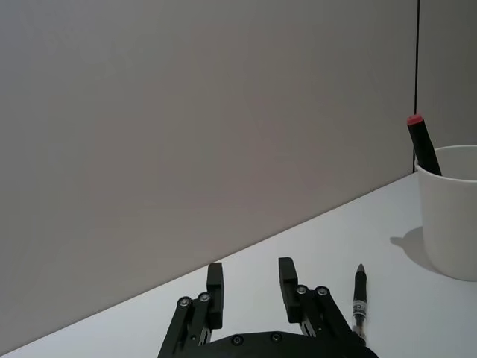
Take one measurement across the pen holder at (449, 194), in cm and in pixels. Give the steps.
Actual size ~ 12.8 cm
Edges: (446, 147), (446, 274)
Apparent size = 274 - 147 = 127 px
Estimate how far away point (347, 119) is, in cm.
40.7
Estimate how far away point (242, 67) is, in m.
0.325
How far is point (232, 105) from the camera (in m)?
0.332
